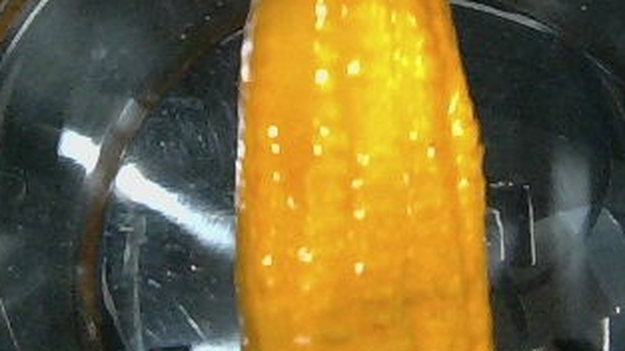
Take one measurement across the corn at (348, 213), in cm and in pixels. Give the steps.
True size: about 4.5 cm
Edge pixels: (239, 215), (483, 212)
Size in the image = sqrt((483 - 239)^2 + (215 - 212)^2) = 244 px
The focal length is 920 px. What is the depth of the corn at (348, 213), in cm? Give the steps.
Distance from the camera = focal length * true size / size in the image = 920 * 4.5 / 244 = 17.0 cm
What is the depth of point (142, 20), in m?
0.194
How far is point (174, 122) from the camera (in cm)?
19.6
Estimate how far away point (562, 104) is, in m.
0.194
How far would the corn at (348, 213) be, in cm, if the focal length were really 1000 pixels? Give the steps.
Distance from the camera = focal length * true size / size in the image = 1000 * 4.5 / 244 = 18.4 cm
